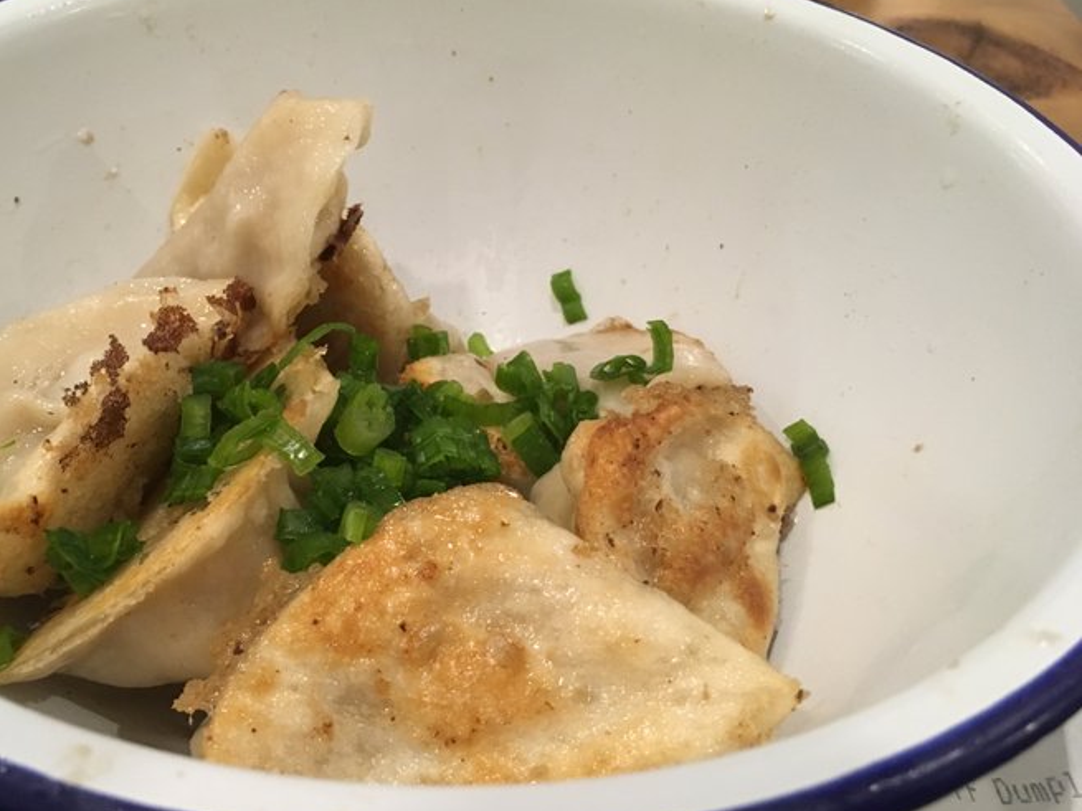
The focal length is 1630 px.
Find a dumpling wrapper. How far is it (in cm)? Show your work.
Position in the image: (484, 663)
Endpoints: (232, 673), (787, 678)
Span in pixels = √((787 − 232)² + (678 − 673)²) = 555 px
Real span ≈ 8.0 cm
Depth = focal length × real span / span in pixels = 1630 × 8.0 / 555 = 23.5 cm
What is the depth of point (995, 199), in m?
0.28
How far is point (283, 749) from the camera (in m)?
0.23
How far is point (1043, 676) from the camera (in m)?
0.20
